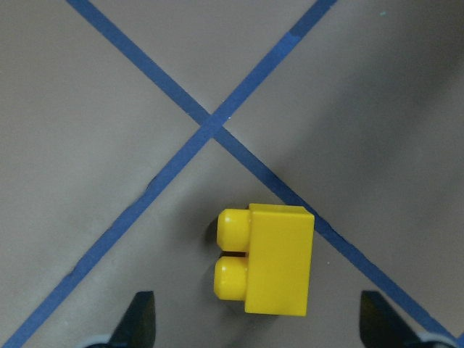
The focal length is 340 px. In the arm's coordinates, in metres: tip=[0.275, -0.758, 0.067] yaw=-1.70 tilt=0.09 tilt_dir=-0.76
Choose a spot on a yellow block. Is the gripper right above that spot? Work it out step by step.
Yellow block: pixel (270, 278)
Going straight down, the gripper lands at: (253, 274)
Offset right in the image ≈ 0.009 m
Offset up in the image ≈ -0.003 m
Image right, in the arm's axes = (cos(yaw), sin(yaw)) = (cos(-1.70), sin(-1.70)) = (-0.129, -0.992)
Image up, in the arm's axes = (-sin(yaw), cos(yaw)) = (0.992, -0.129)
Move = offset right * image right + offset up * image up = 0.009 * (-0.129, -0.992) + (-0.003) * (0.992, -0.129) = (-0.004, -0.009) m
New position = tip + move = (0.275, -0.758) + (-0.004, -0.009) = (0.271, -0.767) m
Distance to move = sqrt((-0.004)^2 + (-0.009)^2) = 0.010 m
Lined up (within 0.02 m)? 0.010 < 0.02, so yes
